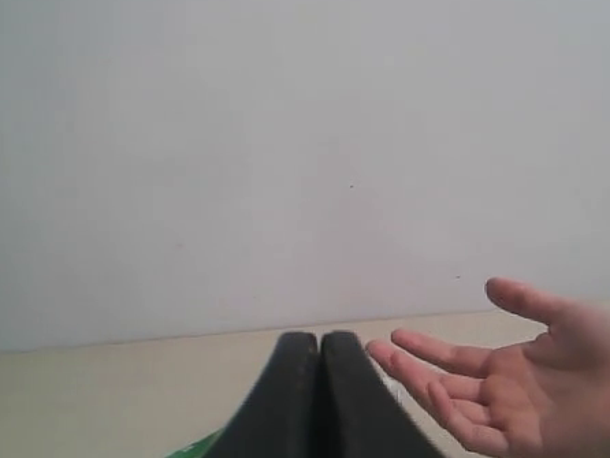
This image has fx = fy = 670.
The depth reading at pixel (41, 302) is 89.2 cm.
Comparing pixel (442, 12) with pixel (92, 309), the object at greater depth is pixel (92, 309).
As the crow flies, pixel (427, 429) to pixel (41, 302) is 54.9 cm.
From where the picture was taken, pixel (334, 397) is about 9.4 cm away.
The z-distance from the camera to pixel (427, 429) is 57.8 cm.
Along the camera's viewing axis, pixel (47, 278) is 87.3 cm out.
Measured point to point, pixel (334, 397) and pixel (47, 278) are 84.8 cm apart.
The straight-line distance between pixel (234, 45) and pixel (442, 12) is 21.3 cm.
